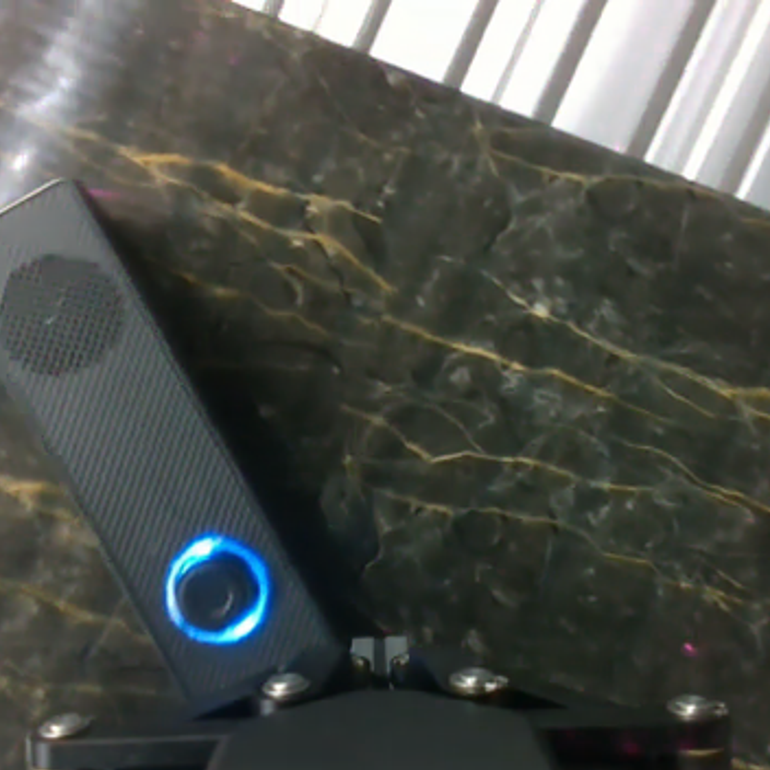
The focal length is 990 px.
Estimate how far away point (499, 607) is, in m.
0.402
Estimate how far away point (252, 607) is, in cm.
34.4
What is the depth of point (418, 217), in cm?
40.3
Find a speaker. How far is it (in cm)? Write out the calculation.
Location: (77, 348)
Endpoints: (69, 484), (202, 409)
Span in the image = √((202 - 69)² + (484 - 409)²) = 153 px
Actual span ≈ 5.3 cm
Distance from the camera = focal length × actual span / span in the image = 990 × 5.3 / 153 = 34.3 cm
